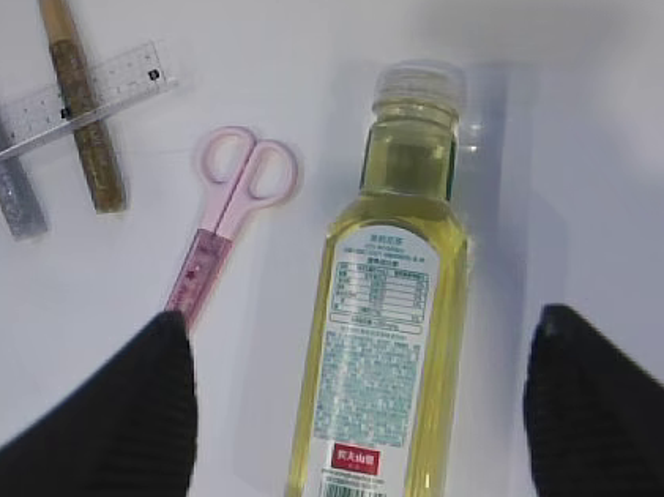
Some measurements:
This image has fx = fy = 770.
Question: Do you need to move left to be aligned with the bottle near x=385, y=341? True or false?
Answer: False

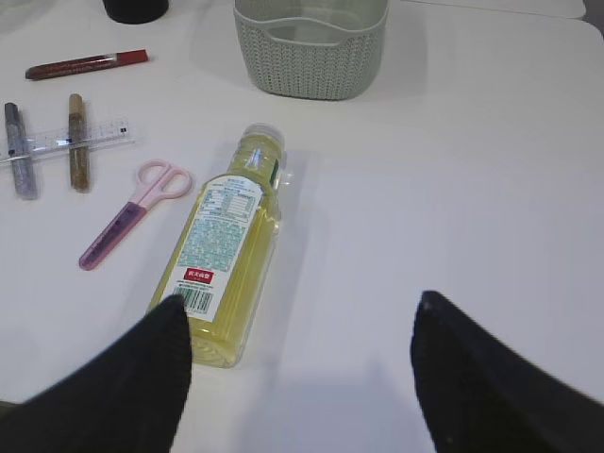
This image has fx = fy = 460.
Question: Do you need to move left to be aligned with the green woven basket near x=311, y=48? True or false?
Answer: False

